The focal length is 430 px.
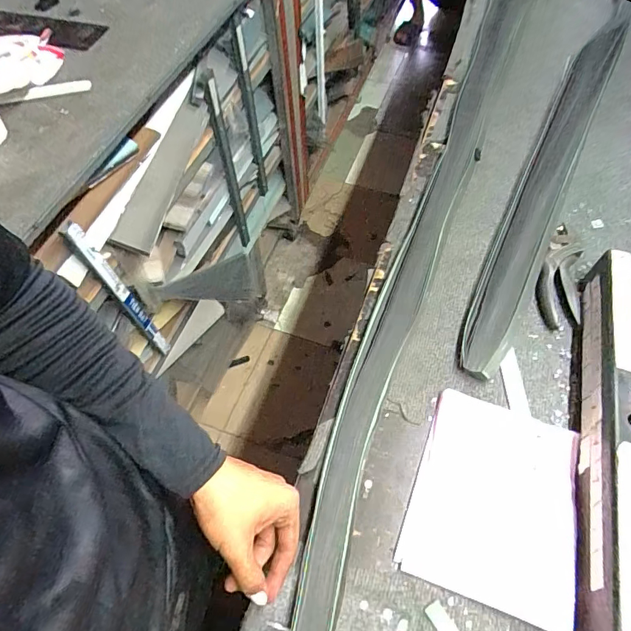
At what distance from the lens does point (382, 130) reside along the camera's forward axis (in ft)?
6.909

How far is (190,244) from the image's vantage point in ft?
3.427

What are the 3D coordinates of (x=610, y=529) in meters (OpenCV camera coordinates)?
(0.271, 0.196, 0.395)

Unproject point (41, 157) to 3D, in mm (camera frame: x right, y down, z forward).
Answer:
(-377, -219, 611)

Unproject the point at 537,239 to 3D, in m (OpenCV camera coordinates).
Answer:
(0.331, -0.114, 0.626)

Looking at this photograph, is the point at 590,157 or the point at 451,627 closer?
the point at 451,627

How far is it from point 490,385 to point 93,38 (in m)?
0.824

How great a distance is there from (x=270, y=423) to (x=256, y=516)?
1.118m

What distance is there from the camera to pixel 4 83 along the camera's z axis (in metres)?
0.610

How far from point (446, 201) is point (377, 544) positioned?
19.67 inches

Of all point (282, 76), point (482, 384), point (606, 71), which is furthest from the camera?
point (282, 76)

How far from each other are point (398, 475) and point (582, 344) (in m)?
0.286

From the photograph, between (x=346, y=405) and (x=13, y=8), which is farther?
(x=13, y=8)

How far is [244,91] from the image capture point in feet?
3.260

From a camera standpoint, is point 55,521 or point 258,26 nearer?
point 55,521

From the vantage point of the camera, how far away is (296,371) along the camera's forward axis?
159.3 cm

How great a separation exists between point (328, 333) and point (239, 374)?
0.366 m

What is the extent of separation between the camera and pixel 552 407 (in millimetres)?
518

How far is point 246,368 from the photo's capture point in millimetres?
1559

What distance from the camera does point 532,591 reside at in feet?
1.412

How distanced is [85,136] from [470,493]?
687mm

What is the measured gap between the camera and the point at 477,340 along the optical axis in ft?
1.821

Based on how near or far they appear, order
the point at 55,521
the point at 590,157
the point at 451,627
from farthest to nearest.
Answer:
the point at 590,157
the point at 451,627
the point at 55,521
